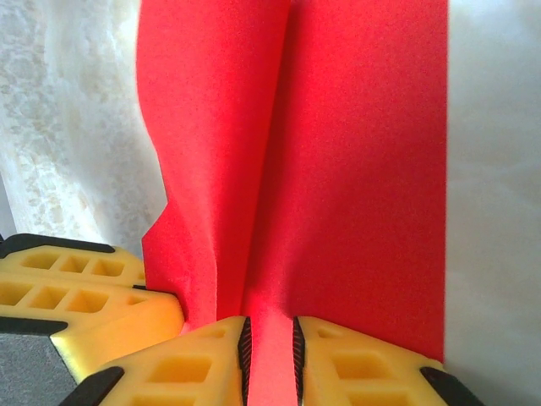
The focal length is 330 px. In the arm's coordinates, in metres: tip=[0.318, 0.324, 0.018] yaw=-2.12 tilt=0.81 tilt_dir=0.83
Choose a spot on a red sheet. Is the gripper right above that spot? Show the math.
Red sheet: pixel (342, 245)
Going straight down, the gripper lands at: (284, 325)
Error right in the picture ≈ 0.016 m
Error up in the picture ≈ 0.029 m
Picture right, in the arm's axes = (cos(yaw), sin(yaw)) = (cos(-2.12), sin(-2.12)) = (-0.522, -0.853)
Picture up, in the arm's axes = (-sin(yaw), cos(yaw)) = (0.853, -0.522)
Move = error right × picture right + error up × picture up = 0.016 × (-0.522, -0.853) + 0.029 × (0.853, -0.522) = (0.016, -0.029) m
New position = tip + move = (0.318, 0.324) + (0.016, -0.029) = (0.334, 0.295) m
Length of the move = √(0.016² + (-0.029)²) = 0.033 m
Lined up (within 0.02 m)? 0.033 ≥ 0.02, so no
